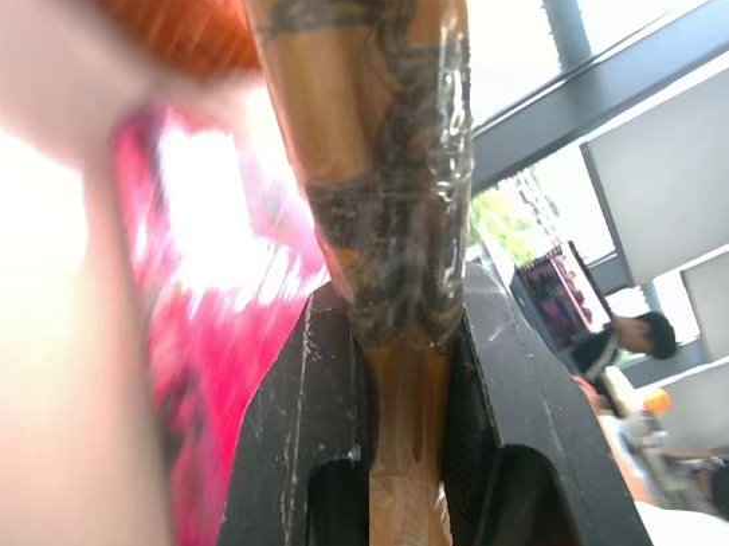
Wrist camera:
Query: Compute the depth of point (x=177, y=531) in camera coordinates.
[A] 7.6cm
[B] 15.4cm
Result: B
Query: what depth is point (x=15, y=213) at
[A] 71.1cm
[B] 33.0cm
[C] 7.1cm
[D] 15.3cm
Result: D
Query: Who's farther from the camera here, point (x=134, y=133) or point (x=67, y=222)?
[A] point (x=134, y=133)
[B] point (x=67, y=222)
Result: A
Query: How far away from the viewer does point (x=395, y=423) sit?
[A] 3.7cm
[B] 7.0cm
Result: B
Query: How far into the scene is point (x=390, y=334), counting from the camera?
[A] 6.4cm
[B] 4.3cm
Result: A
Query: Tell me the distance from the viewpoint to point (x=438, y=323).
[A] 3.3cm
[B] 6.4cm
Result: B
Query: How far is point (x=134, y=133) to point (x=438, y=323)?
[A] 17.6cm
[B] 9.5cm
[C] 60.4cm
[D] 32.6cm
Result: A
